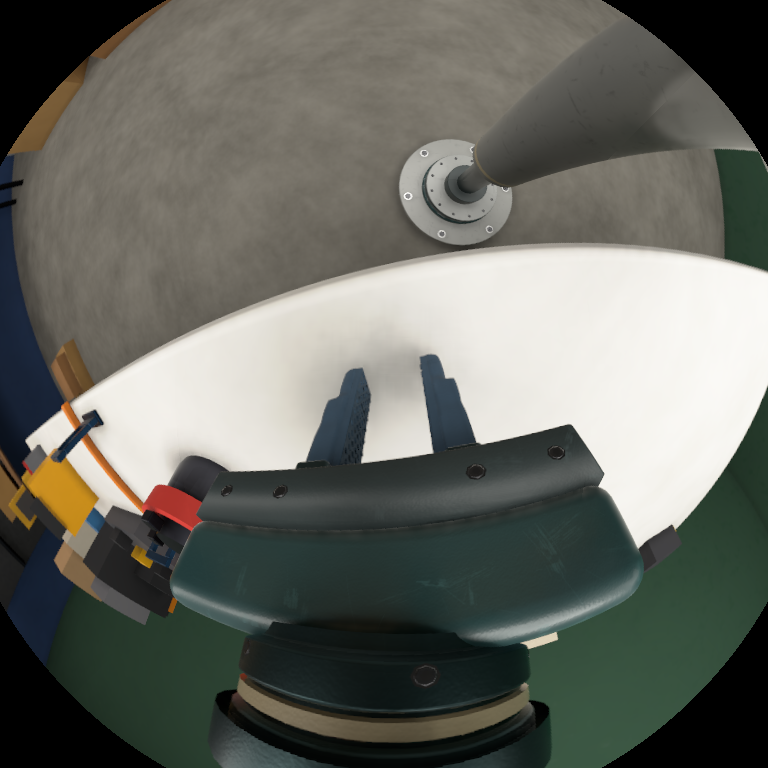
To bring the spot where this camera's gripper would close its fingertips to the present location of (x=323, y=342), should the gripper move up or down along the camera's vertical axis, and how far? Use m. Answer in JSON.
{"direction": "up", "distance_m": 0.022}

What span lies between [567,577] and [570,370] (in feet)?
0.601

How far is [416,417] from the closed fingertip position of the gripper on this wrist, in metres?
0.054

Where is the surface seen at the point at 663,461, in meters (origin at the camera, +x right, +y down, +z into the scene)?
(0.428, 0.119, 0.232)

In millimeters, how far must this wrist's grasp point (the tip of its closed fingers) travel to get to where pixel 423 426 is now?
64

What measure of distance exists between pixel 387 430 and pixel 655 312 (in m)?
0.255

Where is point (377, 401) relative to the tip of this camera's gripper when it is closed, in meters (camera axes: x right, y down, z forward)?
(-0.011, 0.017, 0.036)

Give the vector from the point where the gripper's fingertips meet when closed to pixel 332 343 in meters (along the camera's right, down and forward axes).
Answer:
(-0.039, -0.022, 0.014)

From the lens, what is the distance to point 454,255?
0.146m

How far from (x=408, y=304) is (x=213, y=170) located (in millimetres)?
1140

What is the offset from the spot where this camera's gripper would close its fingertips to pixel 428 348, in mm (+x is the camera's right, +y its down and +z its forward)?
(22, -18, 14)

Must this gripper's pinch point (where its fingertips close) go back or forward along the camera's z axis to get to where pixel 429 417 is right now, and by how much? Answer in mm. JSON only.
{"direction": "back", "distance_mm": 51}

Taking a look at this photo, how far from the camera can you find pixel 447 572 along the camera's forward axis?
0.037 m

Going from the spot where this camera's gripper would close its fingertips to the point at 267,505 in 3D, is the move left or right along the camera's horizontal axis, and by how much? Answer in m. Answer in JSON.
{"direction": "left", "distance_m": 0.037}

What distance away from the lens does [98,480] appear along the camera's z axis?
0.367 m

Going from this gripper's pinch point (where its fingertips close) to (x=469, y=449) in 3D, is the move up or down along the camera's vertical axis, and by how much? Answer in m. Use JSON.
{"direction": "down", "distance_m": 0.021}

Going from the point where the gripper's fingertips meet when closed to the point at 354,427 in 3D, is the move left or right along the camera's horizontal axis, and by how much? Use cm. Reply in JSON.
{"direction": "left", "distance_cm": 1.9}

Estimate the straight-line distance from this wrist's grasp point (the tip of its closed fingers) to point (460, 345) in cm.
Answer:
4.9

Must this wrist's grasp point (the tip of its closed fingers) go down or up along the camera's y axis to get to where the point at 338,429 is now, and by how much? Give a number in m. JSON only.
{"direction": "down", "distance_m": 0.022}

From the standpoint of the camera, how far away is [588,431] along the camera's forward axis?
199 millimetres
